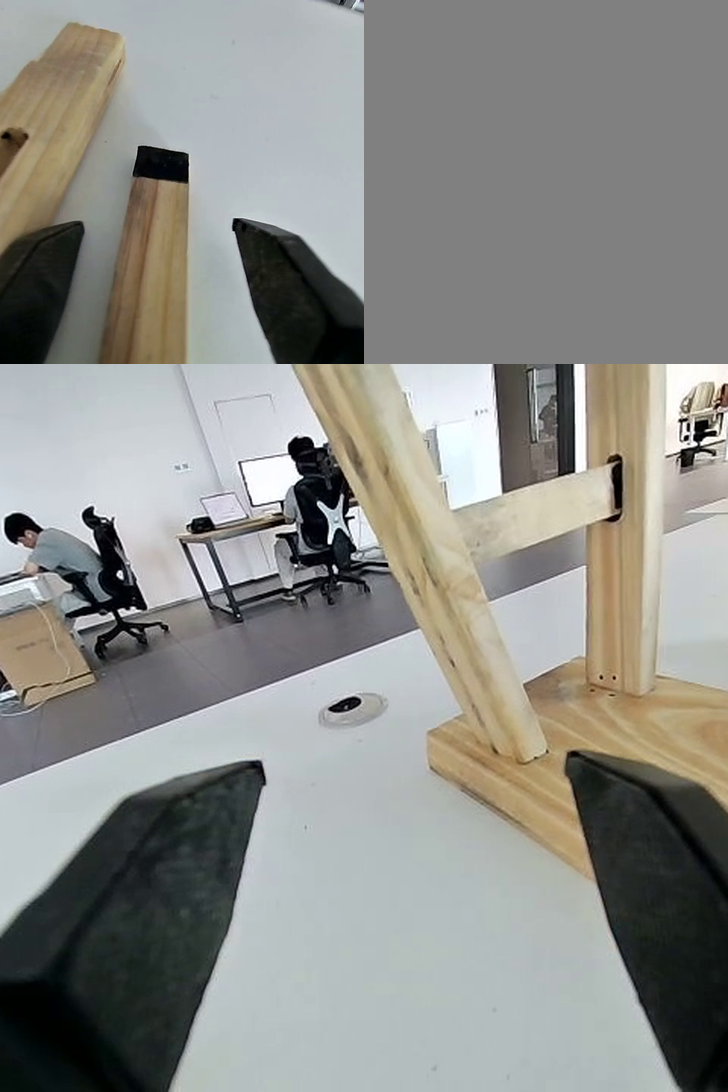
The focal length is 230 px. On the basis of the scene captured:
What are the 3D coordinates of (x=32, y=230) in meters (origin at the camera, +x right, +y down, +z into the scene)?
(-0.058, 0.019, 0.085)

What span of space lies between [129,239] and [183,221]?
2.4 centimetres

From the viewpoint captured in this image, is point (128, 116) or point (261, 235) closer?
point (261, 235)

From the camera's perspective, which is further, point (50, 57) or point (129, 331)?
point (50, 57)

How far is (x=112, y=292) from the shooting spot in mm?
81

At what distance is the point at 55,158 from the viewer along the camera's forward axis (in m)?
0.099

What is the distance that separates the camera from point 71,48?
5.67 inches

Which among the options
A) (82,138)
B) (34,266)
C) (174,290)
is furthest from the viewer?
(82,138)

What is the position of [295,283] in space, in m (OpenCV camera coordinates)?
(0.030, 0.027, 0.060)

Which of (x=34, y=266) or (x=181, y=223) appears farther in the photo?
(x=181, y=223)

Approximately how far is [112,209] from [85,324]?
0.168 feet

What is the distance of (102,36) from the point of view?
6.15 inches

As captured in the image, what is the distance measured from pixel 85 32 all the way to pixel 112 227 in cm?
13.3

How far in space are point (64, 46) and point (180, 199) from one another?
0.400ft

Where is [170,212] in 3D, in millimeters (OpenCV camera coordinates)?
(-5, 14, 100)

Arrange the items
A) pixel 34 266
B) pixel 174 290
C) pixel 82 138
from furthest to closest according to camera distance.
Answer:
1. pixel 82 138
2. pixel 174 290
3. pixel 34 266

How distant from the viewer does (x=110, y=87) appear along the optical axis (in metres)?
0.153

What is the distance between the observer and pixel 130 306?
7.8 centimetres

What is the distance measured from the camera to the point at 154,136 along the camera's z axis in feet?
0.470

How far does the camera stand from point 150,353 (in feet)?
0.235

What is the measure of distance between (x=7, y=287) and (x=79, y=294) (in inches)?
1.71

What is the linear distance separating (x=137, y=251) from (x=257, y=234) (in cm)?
4.6

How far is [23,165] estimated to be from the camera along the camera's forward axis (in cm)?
9.4
